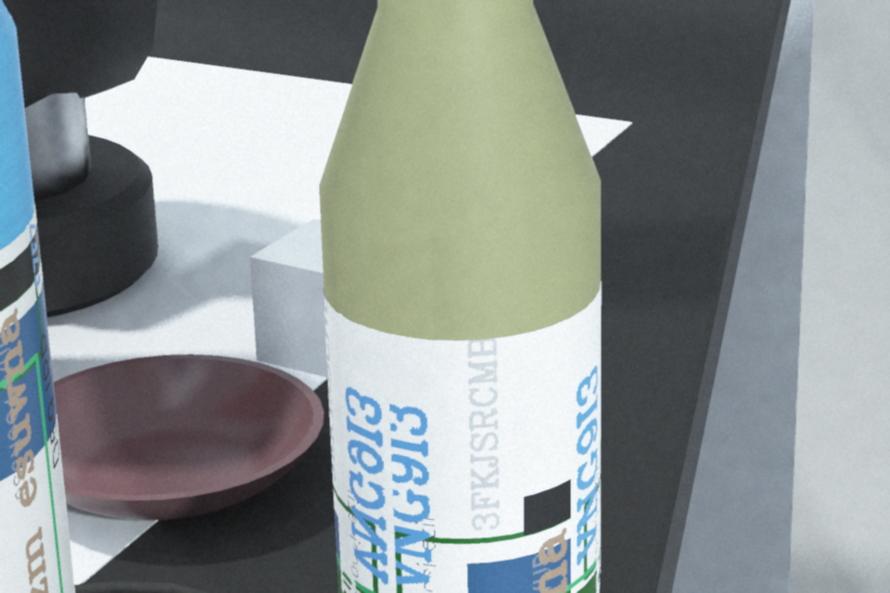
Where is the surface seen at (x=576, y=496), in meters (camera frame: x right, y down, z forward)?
(0.028, 0.043, 0.497)

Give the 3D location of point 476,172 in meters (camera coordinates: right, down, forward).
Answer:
(0.006, -0.025, 0.459)

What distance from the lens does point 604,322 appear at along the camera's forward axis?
0.751 m

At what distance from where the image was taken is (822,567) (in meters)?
2.015

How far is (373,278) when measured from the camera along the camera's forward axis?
0.470m

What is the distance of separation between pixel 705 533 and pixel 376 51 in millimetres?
908

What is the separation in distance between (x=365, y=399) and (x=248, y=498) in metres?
0.156

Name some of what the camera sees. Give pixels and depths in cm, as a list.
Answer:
- bowl (180, 434): 67.5 cm

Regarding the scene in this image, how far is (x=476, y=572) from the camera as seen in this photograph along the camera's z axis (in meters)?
0.491

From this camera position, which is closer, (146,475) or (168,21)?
(146,475)

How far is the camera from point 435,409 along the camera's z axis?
476mm

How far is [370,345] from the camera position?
0.477 m

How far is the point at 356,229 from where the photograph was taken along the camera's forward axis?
468 millimetres

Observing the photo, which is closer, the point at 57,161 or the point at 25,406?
the point at 25,406

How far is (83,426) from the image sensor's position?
2.208 ft

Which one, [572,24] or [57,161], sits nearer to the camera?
[57,161]

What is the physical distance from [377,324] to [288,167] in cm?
42.3

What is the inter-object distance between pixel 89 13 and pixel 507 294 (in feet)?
1.068
